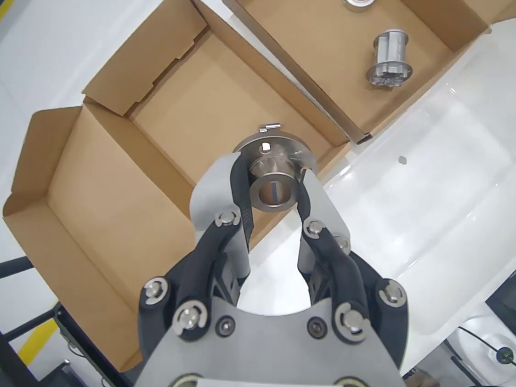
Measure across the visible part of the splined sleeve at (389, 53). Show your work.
Actual span ≈ 7.5 cm
Opposite edges: (389, 29), (389, 88)
Span in the image = 88 − 29 = 59 px
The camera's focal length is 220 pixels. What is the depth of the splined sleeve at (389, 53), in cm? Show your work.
Distance = focal length × actual span / span in the image = 220 × 7.5 / 59 = 28.0 cm
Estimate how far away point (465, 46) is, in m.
0.27
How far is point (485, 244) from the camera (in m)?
0.30
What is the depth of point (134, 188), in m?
0.30
